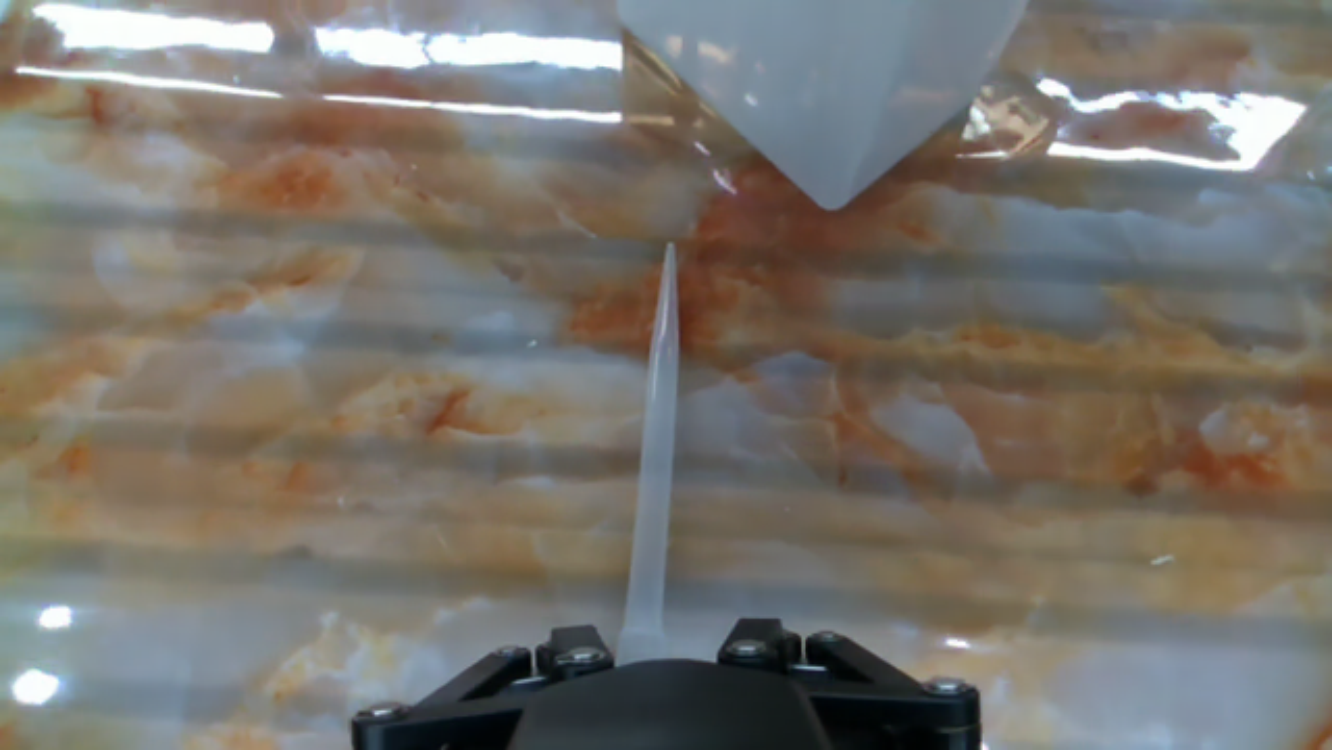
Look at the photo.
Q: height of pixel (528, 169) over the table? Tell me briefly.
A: It's 0.0 centimetres up.
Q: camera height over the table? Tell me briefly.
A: It's 29.3 centimetres up.
